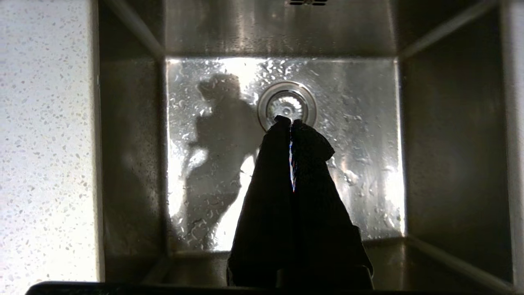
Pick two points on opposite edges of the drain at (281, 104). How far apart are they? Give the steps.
Actual span ≈ 11.1 cm
Opposite edges: (258, 107), (314, 102)
Apparent span = sqrt((314 - 258)^2 + (107 - 102)^2) = 56 px
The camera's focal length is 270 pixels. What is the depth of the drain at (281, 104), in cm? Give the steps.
Distance from the camera = focal length * actual span / apparent span = 270 * 11.1 / 56 = 53.5 cm
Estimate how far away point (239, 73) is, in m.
0.51
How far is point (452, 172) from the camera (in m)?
0.40
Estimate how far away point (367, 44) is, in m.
0.47
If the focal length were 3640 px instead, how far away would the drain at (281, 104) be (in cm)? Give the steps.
Distance from the camera = focal length * actual span / apparent span = 3640 * 11.1 / 56 = 721.5 cm
